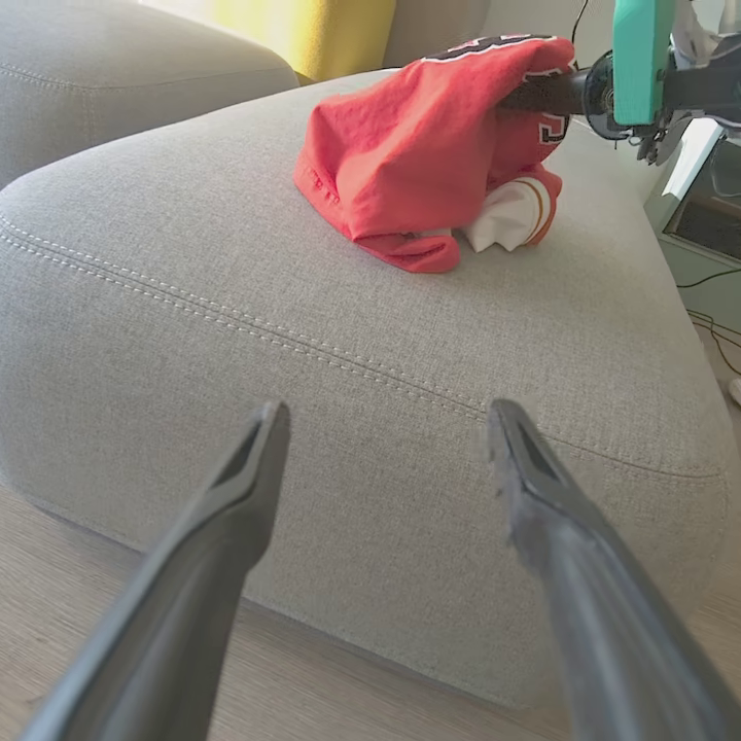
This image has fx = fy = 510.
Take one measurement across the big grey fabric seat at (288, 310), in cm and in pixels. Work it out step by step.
Physical size ≈ 49.1 cm
Edges: (7, 187), (730, 503)
Size in the image = √((730 - 7)² + (503 - 187)²) = 789 px
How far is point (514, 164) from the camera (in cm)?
34.9
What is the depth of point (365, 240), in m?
0.312
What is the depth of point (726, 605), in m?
0.619
